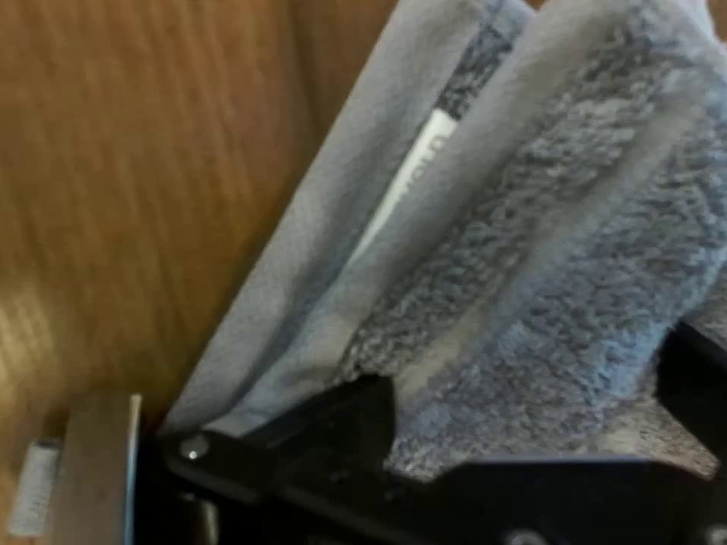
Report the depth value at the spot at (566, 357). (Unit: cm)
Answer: ~13.0 cm.
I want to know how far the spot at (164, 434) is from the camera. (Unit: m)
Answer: ~0.102 m.
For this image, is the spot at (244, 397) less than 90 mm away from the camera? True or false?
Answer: False.
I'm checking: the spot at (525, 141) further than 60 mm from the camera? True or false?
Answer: True.
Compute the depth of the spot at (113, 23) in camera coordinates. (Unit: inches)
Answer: ~3.7 in.
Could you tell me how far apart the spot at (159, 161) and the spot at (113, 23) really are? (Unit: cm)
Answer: ~2.3 cm.
